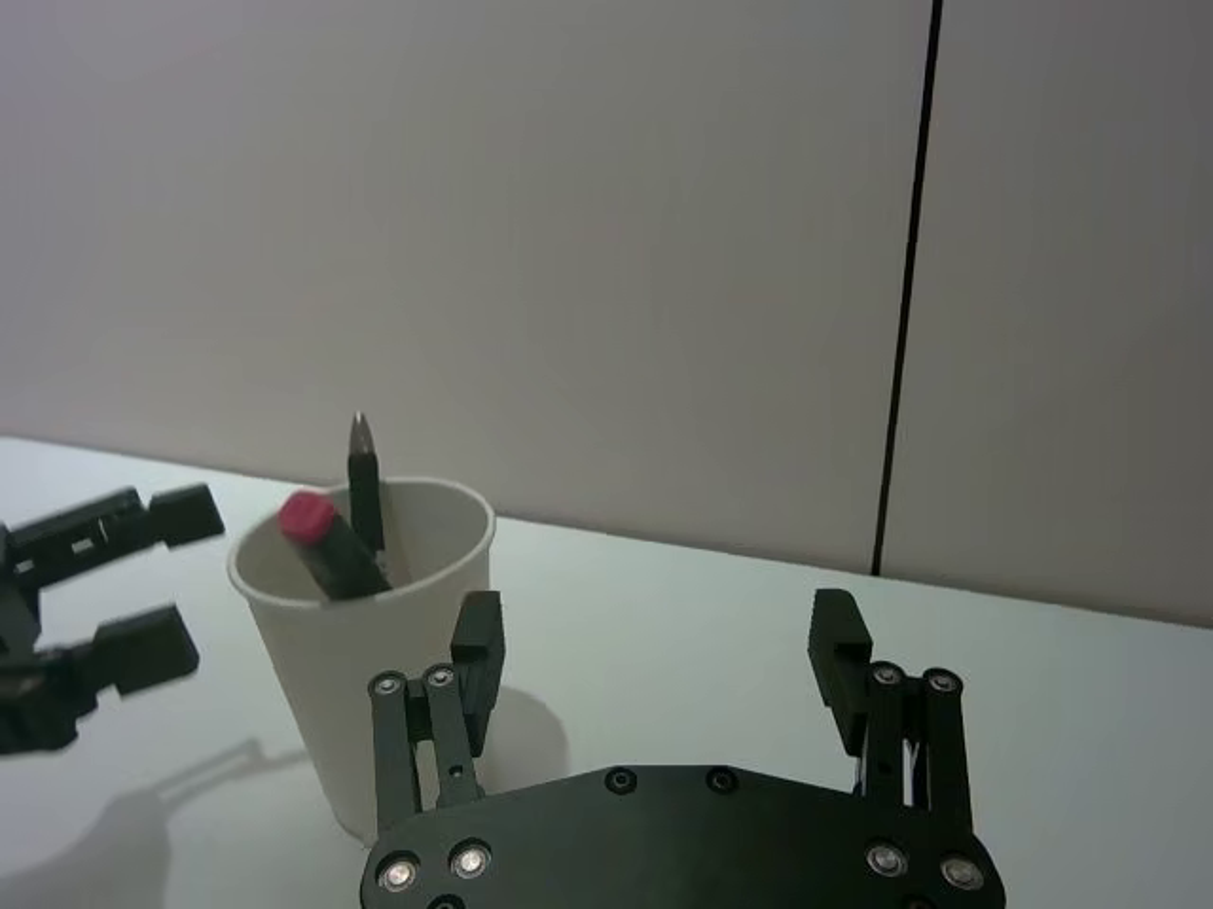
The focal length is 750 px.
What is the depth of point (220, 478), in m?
0.59
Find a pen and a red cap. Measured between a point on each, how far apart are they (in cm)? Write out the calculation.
Pen: pixel (343, 567), depth ≈ 21.0 cm
Red cap: pixel (306, 516), depth ≈ 19.5 cm
Gap in the image plane ≈ 1.6 cm
Depth gap = 21.0 - 19.5 = 1.5 cm
Distance = √(gap in the image plane² + depth gap²) = √(1.6² + 1.5²) = 2.2 cm
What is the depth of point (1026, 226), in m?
0.34
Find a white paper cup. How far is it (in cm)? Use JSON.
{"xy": [326, 648], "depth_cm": 22.4}
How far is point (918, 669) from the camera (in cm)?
35.2
